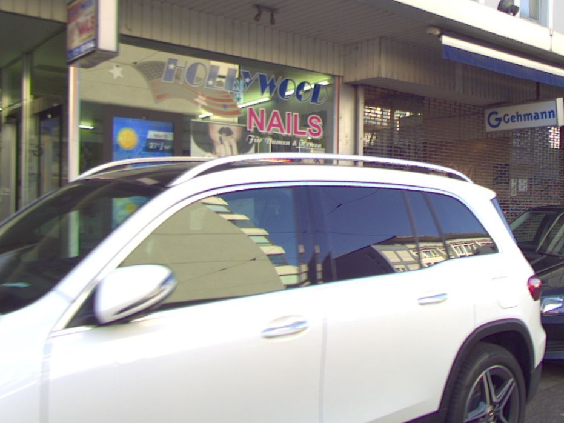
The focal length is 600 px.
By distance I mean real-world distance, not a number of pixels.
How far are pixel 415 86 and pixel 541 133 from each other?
3815 millimetres

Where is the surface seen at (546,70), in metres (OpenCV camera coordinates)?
(3.66, -1.88, 8.09)

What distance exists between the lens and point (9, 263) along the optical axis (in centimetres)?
232

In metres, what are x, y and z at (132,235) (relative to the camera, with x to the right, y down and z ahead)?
(-0.53, 0.08, 2.16)

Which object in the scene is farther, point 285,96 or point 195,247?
point 285,96

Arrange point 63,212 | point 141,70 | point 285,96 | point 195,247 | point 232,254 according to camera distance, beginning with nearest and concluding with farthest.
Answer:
point 63,212, point 232,254, point 195,247, point 141,70, point 285,96

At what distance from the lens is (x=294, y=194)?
2.66 metres

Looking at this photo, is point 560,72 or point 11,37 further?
point 560,72

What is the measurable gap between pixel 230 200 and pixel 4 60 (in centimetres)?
651

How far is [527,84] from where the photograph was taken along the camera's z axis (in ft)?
31.2

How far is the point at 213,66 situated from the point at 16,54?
2612 mm

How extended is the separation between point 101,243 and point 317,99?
6026 mm

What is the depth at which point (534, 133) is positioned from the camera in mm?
10696

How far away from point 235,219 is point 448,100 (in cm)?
828

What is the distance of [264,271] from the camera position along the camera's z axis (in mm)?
4245

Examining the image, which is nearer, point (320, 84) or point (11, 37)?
point (11, 37)

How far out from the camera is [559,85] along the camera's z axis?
10167 millimetres

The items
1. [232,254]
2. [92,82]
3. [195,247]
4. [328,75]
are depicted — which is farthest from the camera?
[92,82]

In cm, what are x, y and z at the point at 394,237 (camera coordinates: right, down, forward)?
(60, 13, 316)

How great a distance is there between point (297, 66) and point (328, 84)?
62 centimetres

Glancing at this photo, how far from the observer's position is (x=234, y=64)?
7662 millimetres

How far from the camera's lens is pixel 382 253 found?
3227 millimetres

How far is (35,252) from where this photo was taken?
2278 millimetres
